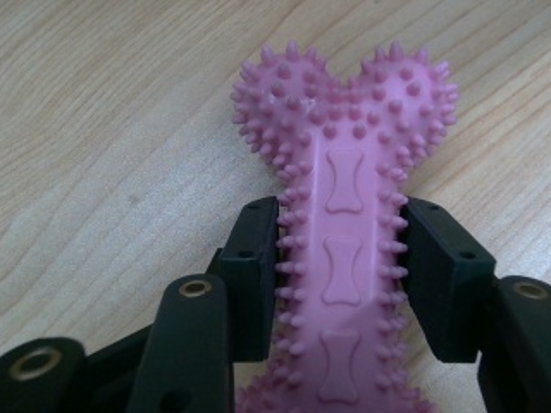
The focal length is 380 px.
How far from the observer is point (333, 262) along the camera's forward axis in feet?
0.245

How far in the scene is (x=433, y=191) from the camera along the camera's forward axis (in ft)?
0.364

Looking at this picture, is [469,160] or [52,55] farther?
[52,55]

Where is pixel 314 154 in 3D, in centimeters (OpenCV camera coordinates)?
(0.9, -1.1, 8.1)

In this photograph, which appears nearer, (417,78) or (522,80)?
(417,78)

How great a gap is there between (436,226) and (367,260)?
0.017 meters

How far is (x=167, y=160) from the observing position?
122mm

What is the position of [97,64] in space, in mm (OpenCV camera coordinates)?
(-60, -48, 131)

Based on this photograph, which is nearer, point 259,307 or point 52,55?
point 259,307

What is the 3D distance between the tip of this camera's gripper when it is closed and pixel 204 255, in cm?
4.0

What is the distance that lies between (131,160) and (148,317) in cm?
4.9

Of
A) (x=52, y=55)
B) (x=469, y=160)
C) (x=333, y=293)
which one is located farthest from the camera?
(x=52, y=55)

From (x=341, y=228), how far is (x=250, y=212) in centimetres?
2.4

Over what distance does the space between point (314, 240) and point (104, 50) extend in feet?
0.344

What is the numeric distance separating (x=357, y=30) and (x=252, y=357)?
0.346 feet

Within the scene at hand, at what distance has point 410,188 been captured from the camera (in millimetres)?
112

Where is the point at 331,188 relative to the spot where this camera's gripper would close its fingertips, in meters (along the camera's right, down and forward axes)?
(-0.006, -0.011, -0.034)

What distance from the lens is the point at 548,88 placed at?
0.112m

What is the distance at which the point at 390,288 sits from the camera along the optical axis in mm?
75

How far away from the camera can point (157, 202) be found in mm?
120

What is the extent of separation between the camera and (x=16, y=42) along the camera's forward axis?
136mm

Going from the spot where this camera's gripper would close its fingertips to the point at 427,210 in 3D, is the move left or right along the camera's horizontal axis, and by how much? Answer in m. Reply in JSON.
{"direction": "right", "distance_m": 0.017}

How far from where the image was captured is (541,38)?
0.375 ft

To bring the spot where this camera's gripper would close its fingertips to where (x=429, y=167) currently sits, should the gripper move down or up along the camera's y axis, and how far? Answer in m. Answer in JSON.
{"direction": "up", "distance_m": 0.020}

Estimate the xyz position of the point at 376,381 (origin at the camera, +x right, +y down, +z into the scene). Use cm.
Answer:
(1.9, 3.3, 6.9)

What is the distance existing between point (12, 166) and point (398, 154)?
12.2cm

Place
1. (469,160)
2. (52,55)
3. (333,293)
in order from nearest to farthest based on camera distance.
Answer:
(333,293) → (469,160) → (52,55)
